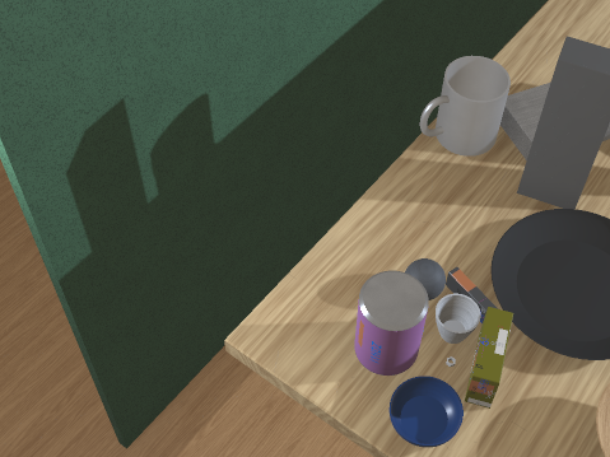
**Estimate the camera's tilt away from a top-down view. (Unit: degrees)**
About 36 degrees

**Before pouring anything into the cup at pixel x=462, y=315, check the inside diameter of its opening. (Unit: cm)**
About 4.7 centimeters

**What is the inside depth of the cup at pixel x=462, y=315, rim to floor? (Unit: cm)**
About 4.0 centimeters

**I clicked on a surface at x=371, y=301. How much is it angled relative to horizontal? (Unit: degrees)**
About 1 degree

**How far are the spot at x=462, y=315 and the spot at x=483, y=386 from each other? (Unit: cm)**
About 11.1 centimeters

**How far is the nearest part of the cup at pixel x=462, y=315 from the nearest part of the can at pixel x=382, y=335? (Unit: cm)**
About 1.9 centimeters

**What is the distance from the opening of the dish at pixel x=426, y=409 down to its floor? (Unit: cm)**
About 2.0 centimeters

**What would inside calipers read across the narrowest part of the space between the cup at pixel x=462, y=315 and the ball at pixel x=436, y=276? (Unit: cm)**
About 1.6 centimeters

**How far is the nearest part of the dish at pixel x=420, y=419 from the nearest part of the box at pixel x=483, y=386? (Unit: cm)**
About 1.0 centimeters

